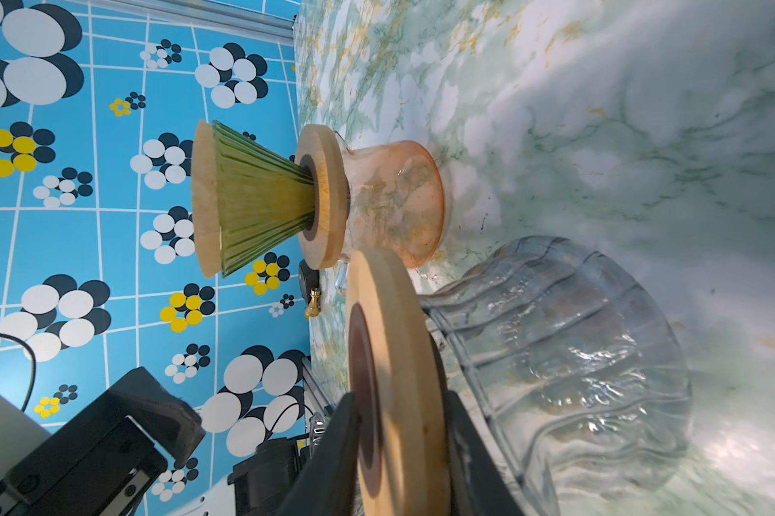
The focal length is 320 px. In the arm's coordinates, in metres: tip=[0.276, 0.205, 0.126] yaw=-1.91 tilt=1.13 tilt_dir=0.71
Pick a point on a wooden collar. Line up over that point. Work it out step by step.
Wooden collar: pixel (408, 343)
Going straight down, the gripper lands at: (394, 408)
Offset right in the picture: about 0.012 m
Offset up in the picture: about 0.021 m
Picture right, in the arm's axes = (cos(yaw), sin(yaw)) = (cos(-1.91), sin(-1.91)) = (-0.333, -0.943)
Picture up, in the arm's axes = (-sin(yaw), cos(yaw)) = (0.943, -0.333)
Move = offset right * picture right + offset up * picture up = 0.012 * (-0.333, -0.943) + 0.021 * (0.943, -0.333) = (0.016, -0.018) m
Goal = tip + move = (0.276, 0.205) + (0.016, -0.018) = (0.292, 0.187) m
Length of the move = sqrt(0.016^2 + (-0.018)^2) = 0.024 m
Lined up to begin with (within 0.02 m)? 0.024 >= 0.02, so no
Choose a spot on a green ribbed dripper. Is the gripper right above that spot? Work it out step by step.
Green ribbed dripper: pixel (262, 202)
Going straight down, the gripper lands at: (394, 408)
Offset right in the picture: about -0.127 m
Offset up in the picture: about 0.062 m
Picture right, in the arm's axes = (cos(yaw), sin(yaw)) = (cos(-1.91), sin(-1.91)) = (-0.333, -0.943)
Picture up, in the arm's axes = (-sin(yaw), cos(yaw)) = (0.943, -0.333)
Move = offset right * picture right + offset up * picture up = -0.127 * (-0.333, -0.943) + 0.062 * (0.943, -0.333) = (0.101, 0.099) m
Goal = tip + move = (0.276, 0.205) + (0.101, 0.099) = (0.377, 0.304) m
Length of the move = sqrt(0.101^2 + 0.099^2) = 0.141 m
Lined up (within 0.02 m)? 0.141 >= 0.02, so no
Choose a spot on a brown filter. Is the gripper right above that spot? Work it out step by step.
Brown filter: pixel (205, 197)
Going straight down, the gripper lands at: (394, 408)
Offset right in the picture: about -0.119 m
Offset up in the picture: about 0.063 m
Picture right, in the arm's axes = (cos(yaw), sin(yaw)) = (cos(-1.91), sin(-1.91)) = (-0.333, -0.943)
Picture up, in the arm's axes = (-sin(yaw), cos(yaw)) = (0.943, -0.333)
Move = offset right * picture right + offset up * picture up = -0.119 * (-0.333, -0.943) + 0.063 * (0.943, -0.333) = (0.099, 0.091) m
Goal = tip + move = (0.276, 0.205) + (0.099, 0.091) = (0.375, 0.296) m
Length of the move = sqrt(0.099^2 + 0.091^2) = 0.134 m
Lined up (within 0.02 m)? 0.134 >= 0.02, so no
